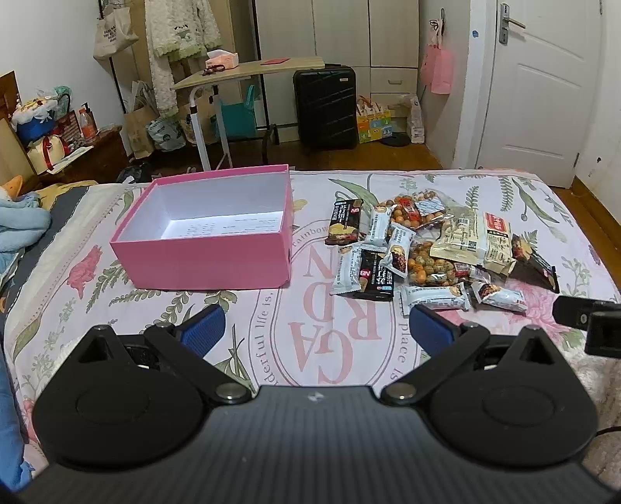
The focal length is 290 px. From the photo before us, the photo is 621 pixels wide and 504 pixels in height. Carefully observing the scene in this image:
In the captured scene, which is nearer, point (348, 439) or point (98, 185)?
point (348, 439)

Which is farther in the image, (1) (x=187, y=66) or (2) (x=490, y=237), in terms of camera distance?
(1) (x=187, y=66)

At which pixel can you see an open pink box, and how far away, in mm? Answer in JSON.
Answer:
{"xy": [205, 255], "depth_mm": 399}

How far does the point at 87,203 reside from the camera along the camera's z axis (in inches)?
28.11

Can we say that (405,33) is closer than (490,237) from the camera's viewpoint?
No

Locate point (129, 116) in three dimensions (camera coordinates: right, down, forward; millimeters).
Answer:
(-1193, -800, 1470)

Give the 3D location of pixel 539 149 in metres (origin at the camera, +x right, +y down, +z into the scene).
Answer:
(1.350, -0.547, 1.283)

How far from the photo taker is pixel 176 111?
1.33m

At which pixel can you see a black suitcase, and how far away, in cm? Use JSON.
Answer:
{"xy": [326, 109], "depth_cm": 161.0}

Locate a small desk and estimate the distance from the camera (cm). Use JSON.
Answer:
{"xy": [248, 73], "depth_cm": 92.3}

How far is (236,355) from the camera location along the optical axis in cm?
36.0

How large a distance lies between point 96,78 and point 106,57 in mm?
152

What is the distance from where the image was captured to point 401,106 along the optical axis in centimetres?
181.8

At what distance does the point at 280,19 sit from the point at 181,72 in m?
0.73

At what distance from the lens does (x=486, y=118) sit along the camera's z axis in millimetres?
1242

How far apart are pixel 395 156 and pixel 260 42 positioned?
1.11 meters

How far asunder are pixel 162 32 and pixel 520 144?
6.586 feet

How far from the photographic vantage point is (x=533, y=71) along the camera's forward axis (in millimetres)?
994

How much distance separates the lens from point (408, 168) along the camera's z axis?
1.62 m

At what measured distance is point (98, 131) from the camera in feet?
3.46
